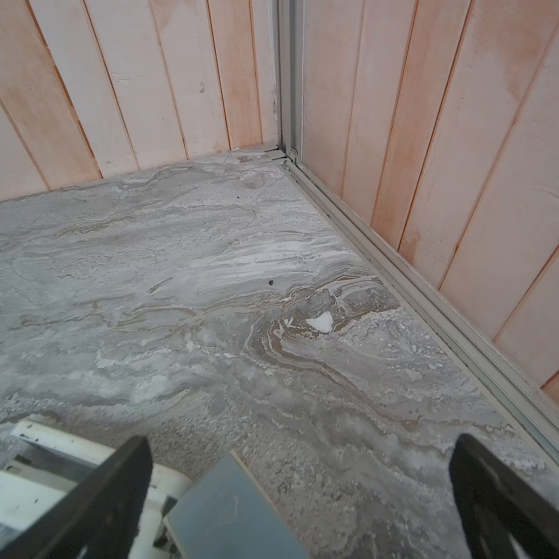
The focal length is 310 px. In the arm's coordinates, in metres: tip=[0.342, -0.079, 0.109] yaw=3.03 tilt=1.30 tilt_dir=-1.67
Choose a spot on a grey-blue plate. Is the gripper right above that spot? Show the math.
Grey-blue plate: at (233, 508)
Going straight down, the gripper lands at: (310, 532)
Error right in the picture: about -0.032 m
Error up in the picture: about -0.001 m
Picture right, in the arm's axes = (cos(yaw), sin(yaw)) = (cos(3.03), sin(3.03)) = (-0.994, 0.111)
Picture up, in the arm's axes = (-sin(yaw), cos(yaw)) = (-0.111, -0.994)
Move = error right * picture right + error up * picture up = -0.032 * (-0.994, 0.111) + (-0.001) * (-0.111, -0.994) = (0.032, -0.003) m
Goal = tip + move = (0.342, -0.079) + (0.032, -0.003) = (0.374, -0.082) m
Distance to move = sqrt(0.032^2 + (-0.003)^2) = 0.032 m
Lined up (within 0.02 m)? 0.032 >= 0.02, so no
